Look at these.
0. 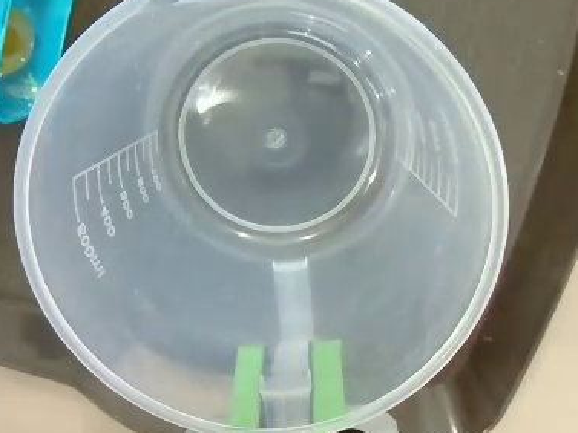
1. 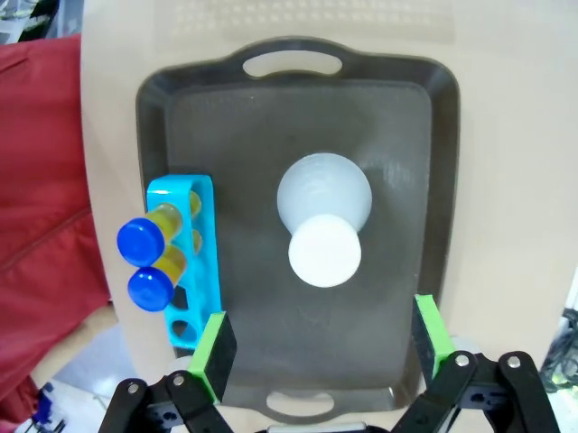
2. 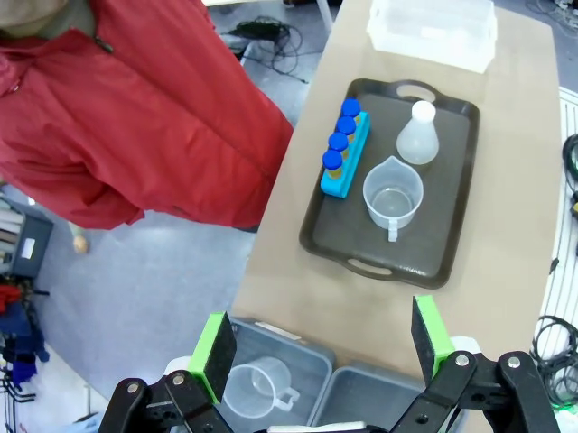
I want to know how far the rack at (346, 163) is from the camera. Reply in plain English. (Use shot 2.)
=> The distance from the camera to the rack at (346, 163) is 59.1 cm.
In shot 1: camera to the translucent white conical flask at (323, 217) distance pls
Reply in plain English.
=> Measured from the camera, the translucent white conical flask at (323, 217) is 16.6 cm away.
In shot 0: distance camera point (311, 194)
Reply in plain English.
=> Relative to the camera, point (311, 194) sits at a depth of 21.2 cm.
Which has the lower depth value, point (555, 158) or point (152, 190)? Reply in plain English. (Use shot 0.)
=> Point (555, 158) and point (152, 190) differ in depth, and the closer of them is point (152, 190).
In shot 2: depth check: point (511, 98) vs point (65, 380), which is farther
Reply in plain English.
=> Depth comparison of point (511, 98) and point (65, 380): the farther is point (65, 380).
